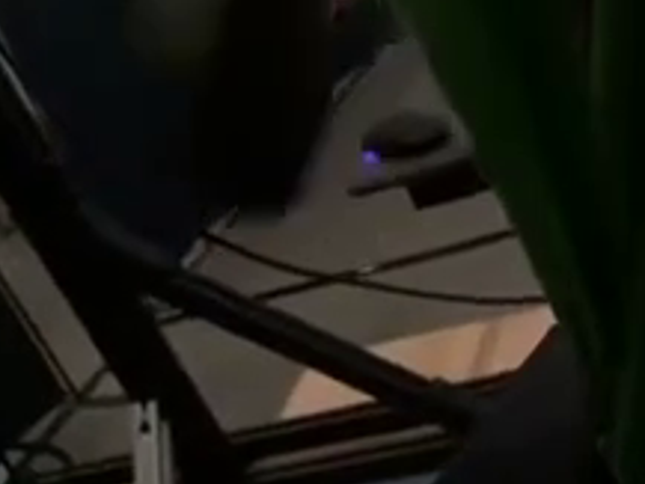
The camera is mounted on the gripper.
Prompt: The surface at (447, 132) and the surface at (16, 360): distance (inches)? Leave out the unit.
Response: 91.1

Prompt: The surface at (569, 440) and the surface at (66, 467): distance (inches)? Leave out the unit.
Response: 33.9

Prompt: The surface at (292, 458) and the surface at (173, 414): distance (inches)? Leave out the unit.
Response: 3.7

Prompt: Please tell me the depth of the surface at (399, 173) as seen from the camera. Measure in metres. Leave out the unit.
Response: 1.055

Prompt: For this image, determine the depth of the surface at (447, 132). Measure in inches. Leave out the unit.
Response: 42.4

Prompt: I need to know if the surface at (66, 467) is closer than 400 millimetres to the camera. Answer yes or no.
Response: no

